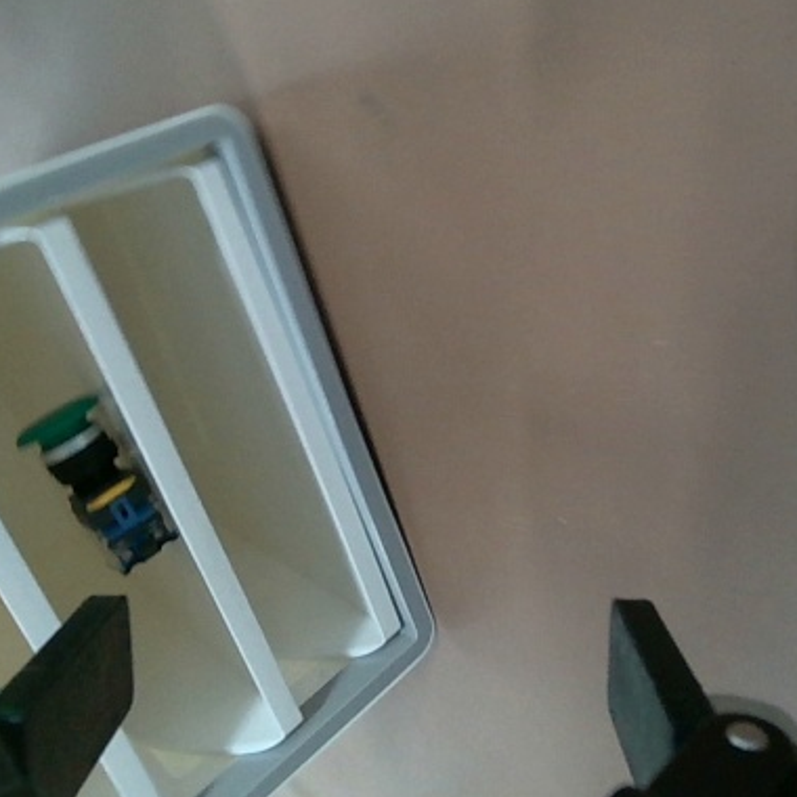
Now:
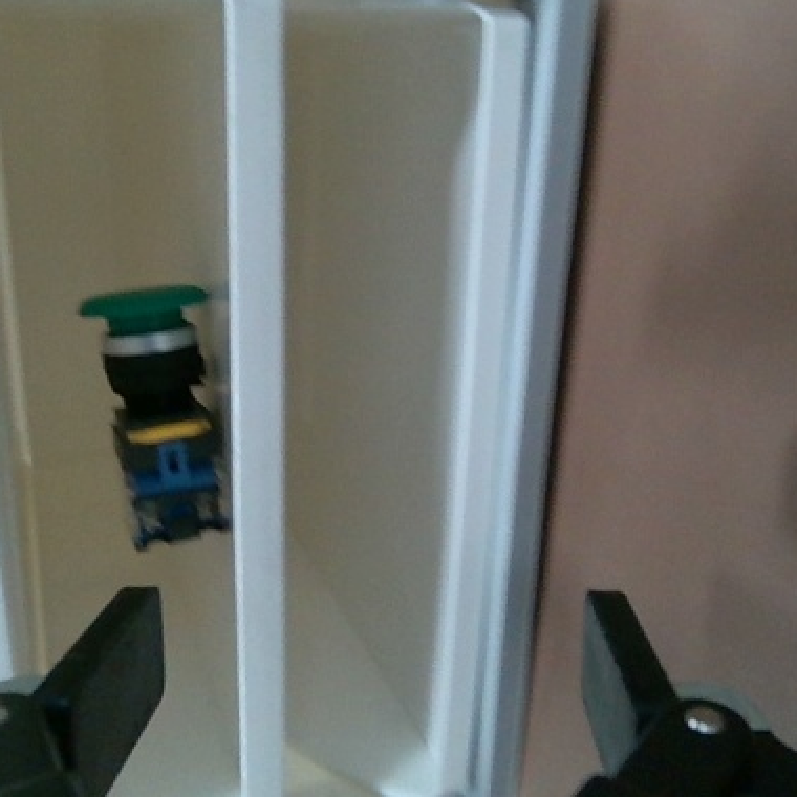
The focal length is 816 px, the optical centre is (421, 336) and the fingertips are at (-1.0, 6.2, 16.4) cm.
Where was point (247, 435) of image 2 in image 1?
[161, 472]
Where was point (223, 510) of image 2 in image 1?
[168, 526]
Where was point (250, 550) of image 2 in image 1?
[197, 543]
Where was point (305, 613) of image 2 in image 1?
[257, 577]
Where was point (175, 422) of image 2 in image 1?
[112, 486]
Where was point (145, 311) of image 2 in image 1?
[62, 426]
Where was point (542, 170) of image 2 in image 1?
[266, 242]
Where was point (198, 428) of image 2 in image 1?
[129, 483]
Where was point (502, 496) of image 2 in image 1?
[334, 439]
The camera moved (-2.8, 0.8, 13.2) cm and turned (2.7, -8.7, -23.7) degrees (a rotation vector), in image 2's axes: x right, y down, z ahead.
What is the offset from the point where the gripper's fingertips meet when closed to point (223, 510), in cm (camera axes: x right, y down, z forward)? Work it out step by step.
Match in image 1: (168, 526)
Lens distortion: small
Corrected for the turn = (168, 526) rotated by (-2.7, 8.7, 23.7) degrees = (234, 468)
Disparity in y = 468 - 510 = -42 px
Pixels from centre = 468 - 336 = 132 px
Depth = (focal length * move down - pixels from centre * move ahead) / disparity = (816 * 0.8 - 132 * 13.2) / (-42) = (652.8 - 1742.4) / (-42) = -1089.6 / (-42) = 25.9 cm
Right of the camera = (x - centre x) * depth / focal length = (223 - 421) * 25.9 / 816 = -6.3 cm
Down from the camera = (y - centre y) * depth / focal length = (510 - 336) * 25.9 / 816 = 5.5 cm
Offset = (right, down, depth) - fingertips = (-6.3, 5.5, 25.9) - (-1.0, 6.2, 16.4) = (-5.3, -0.7, 9.5) cm
Between the fingers? no
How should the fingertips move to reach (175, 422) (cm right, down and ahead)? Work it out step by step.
Match in image 1: (112, 486)
Lens distortion: small, but there's too little parallax to triangulate reliably
Estimated depth: about 25.3 cm
Right of the camera = (x - centre x) * depth / focal length = (175 - 421) * 25.3 / 816 = -7.6 cm
Down from the camera = (y - centre y) * depth / focal length = (422 - 336) * 25.3 / 816 = 2.7 cm
Offset = (right, down, depth) - fingertips = (-7.6, 2.7, 25.3) - (-1.0, 6.2, 16.4) = (-6.6, -3.5, 8.9) cm
Between the fingers? no
